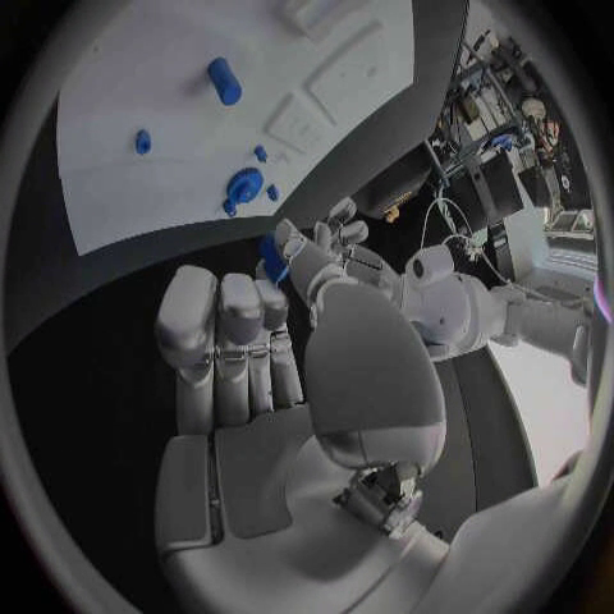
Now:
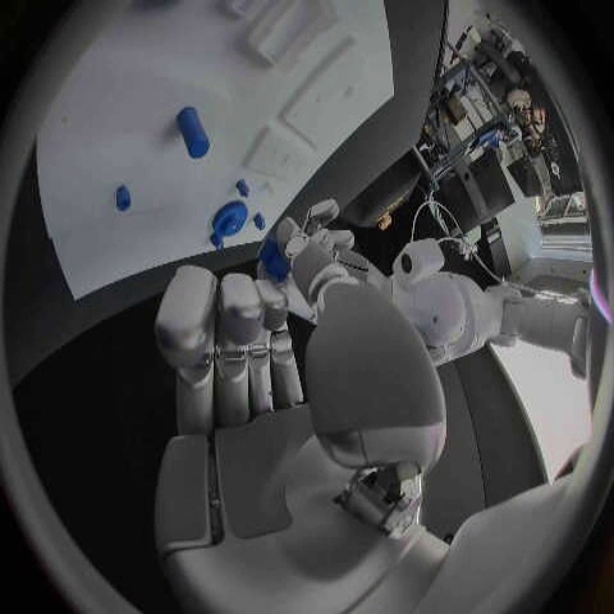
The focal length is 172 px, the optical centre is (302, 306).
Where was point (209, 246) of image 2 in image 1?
[220, 212]
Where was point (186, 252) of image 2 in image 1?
[197, 217]
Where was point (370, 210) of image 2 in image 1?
[378, 200]
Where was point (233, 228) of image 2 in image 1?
[247, 195]
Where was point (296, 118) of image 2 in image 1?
[320, 90]
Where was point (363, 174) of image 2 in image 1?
[376, 160]
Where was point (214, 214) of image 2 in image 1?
[229, 178]
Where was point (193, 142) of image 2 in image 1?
[226, 88]
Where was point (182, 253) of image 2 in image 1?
[193, 217]
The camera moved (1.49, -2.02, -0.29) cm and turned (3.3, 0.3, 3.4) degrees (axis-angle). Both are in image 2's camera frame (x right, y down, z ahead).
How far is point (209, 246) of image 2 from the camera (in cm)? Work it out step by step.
Same point in image 1: (220, 212)
Lens distortion: too large to triangulate
Estimated depth: about 27.3 cm
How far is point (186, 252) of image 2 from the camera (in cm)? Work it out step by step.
Same point in image 1: (197, 217)
Lens distortion: too large to triangulate
Estimated depth: about 23.8 cm
